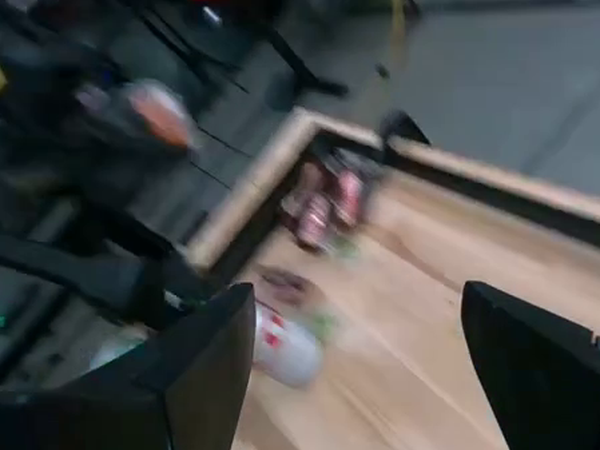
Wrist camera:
| viewer distance to the surface at (251, 163) (centimeters) | 273.1 |
| lens-to-surface at (58, 144) distance (centimeters) | 31.4 |
| closest between the surface at (475, 140) and the surface at (312, 151) | surface at (312, 151) |
| dist the surface at (173, 31) to the surface at (251, 163) (centimeters) | 144.1 |
| the surface at (243, 350) camera distance (centimeters) | 9.3 |
| viewer distance to the surface at (381, 151) (centimeters) | 57.4 |
